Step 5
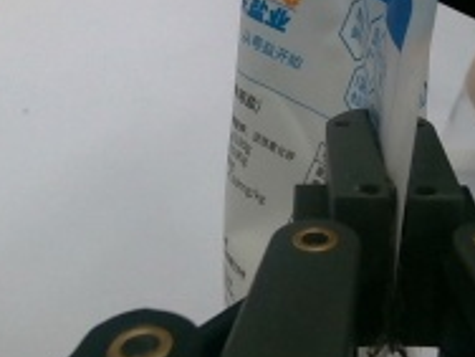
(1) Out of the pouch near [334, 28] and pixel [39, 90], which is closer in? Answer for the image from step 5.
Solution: The pouch near [334, 28].
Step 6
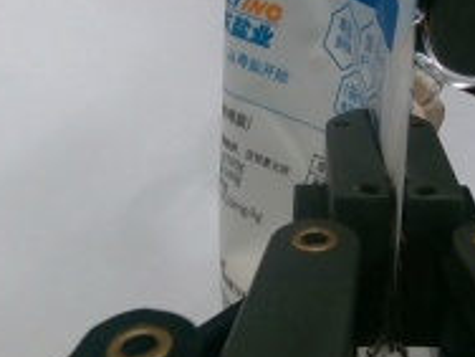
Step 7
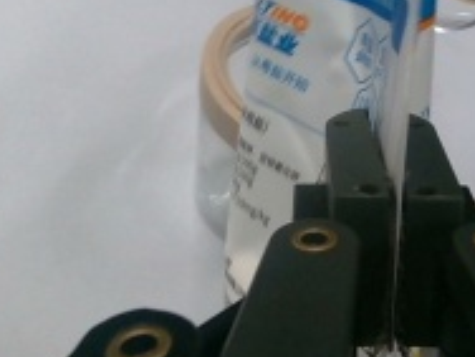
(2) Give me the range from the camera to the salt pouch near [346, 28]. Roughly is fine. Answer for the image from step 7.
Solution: 5 in.
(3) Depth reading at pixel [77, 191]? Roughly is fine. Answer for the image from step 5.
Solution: 12 in.
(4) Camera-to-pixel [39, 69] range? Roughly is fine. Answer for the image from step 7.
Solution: 13 in.
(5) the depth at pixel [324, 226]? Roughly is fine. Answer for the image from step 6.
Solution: 3 in.
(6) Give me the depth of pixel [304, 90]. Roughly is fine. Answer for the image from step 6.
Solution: 6 in.
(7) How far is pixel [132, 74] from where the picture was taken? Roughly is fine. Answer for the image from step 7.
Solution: 13 in.
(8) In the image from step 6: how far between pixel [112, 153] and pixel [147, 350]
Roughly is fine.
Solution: 12 in.
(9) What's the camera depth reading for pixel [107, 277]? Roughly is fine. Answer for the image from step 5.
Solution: 11 in.
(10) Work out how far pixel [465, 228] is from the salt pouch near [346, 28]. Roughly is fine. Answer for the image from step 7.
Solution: 3 in.
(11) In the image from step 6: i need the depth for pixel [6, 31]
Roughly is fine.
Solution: 17 in.
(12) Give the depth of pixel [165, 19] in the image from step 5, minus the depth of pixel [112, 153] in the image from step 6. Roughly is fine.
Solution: 3 in.
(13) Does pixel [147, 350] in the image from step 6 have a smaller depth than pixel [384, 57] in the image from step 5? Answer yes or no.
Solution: Yes.
